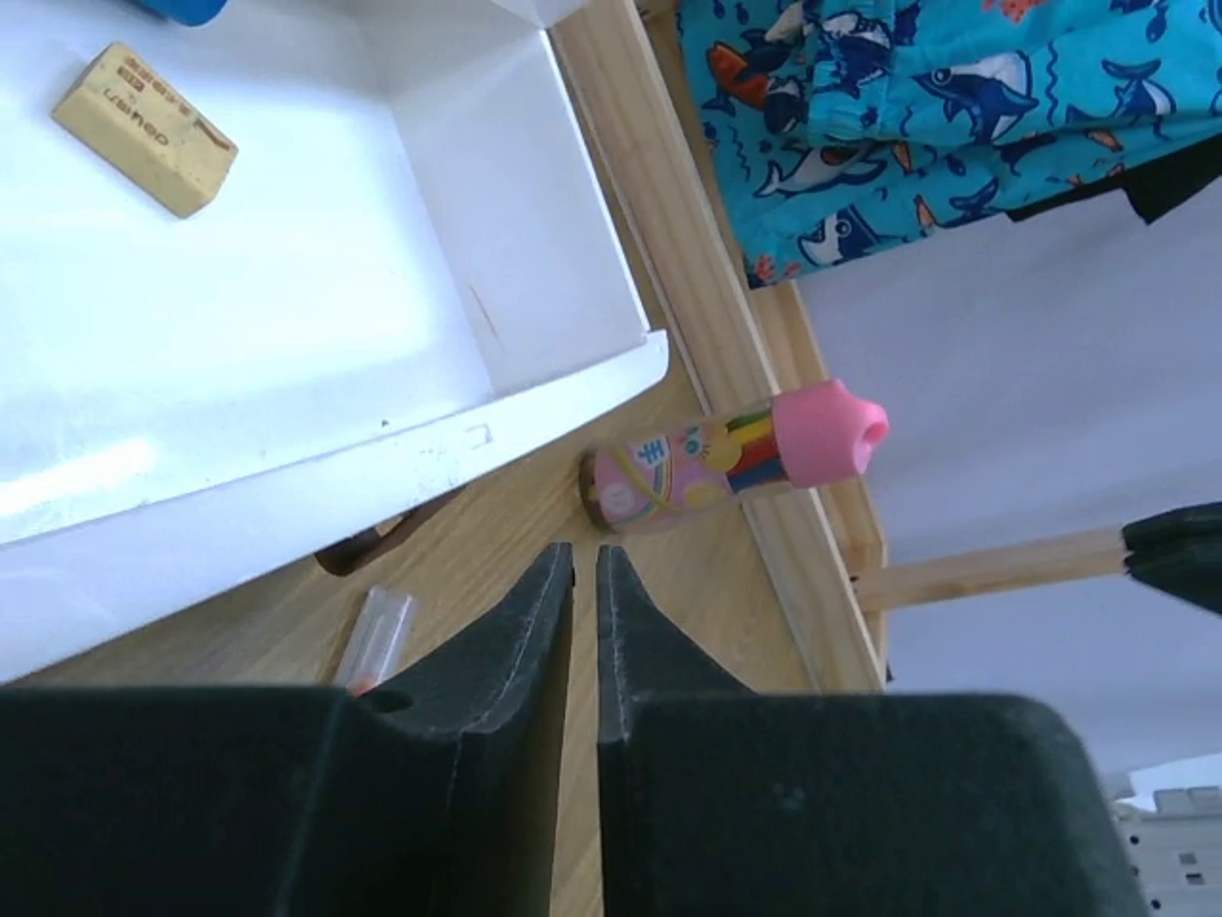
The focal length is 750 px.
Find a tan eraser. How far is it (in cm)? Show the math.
Pixel: (121, 109)
Edge pixels: (120, 170), (179, 96)
Apparent size = √((179 - 120)² + (170 - 96)²) = 95 px
Actual size ≈ 2.2 cm
Depth = focal length · actual size / apparent size = 750 · 2.2 / 95 = 17.4 cm
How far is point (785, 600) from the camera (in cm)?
57.4
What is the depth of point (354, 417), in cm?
22.1
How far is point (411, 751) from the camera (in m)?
0.043
